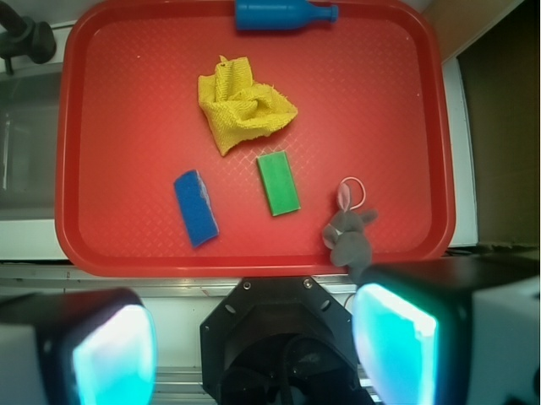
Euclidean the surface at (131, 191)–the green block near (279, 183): 154 millimetres
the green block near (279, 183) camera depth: 279 millimetres
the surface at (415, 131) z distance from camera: 300 millimetres
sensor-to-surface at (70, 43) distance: 289 millimetres
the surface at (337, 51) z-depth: 302 millimetres
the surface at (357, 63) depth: 302 millimetres
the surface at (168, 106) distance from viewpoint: 295 millimetres
